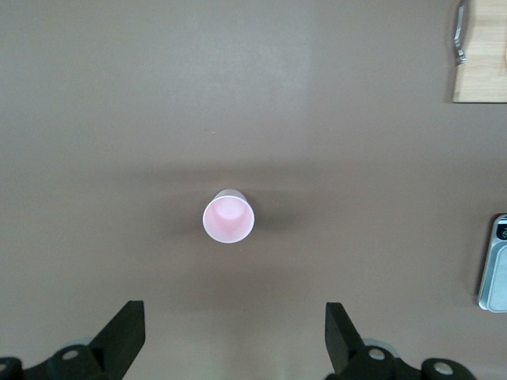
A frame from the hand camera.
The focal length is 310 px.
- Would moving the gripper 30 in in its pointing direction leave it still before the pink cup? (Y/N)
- N
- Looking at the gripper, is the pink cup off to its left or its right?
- left
